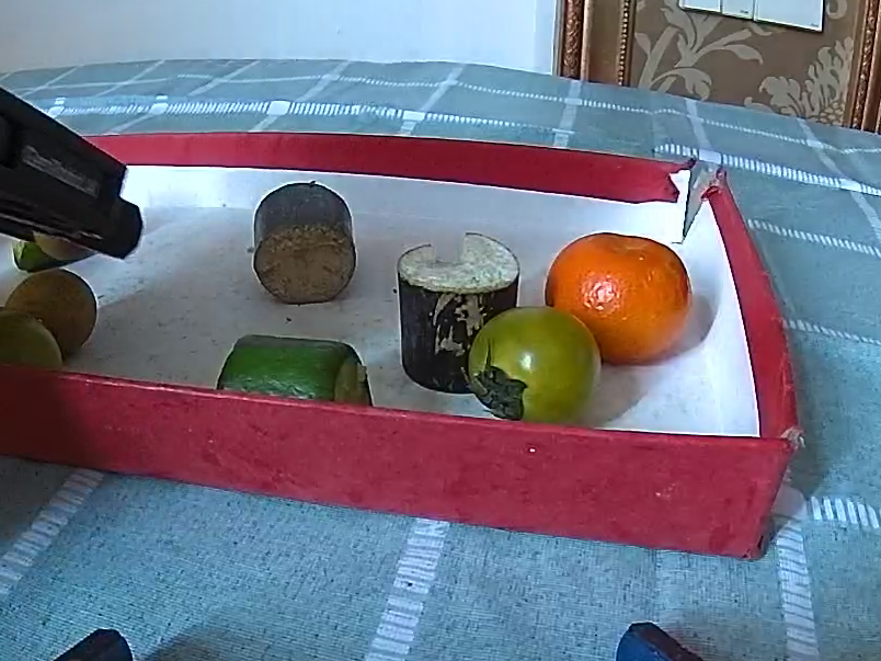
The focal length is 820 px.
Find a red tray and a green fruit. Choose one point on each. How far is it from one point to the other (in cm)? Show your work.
Red tray: pixel (617, 485), depth ≈ 17.1 cm
Green fruit: pixel (533, 362), depth ≈ 20.0 cm
Offset in the image plane ≈ 3.2 cm
Depth offset = 20.0 - 17.1 = 2.9 cm
Distance = √(offset in the image plane² + depth offset²) = √(3.2² + 2.9²) = 4.3 cm
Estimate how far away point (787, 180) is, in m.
0.412
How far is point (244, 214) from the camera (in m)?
0.339
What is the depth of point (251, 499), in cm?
19.9
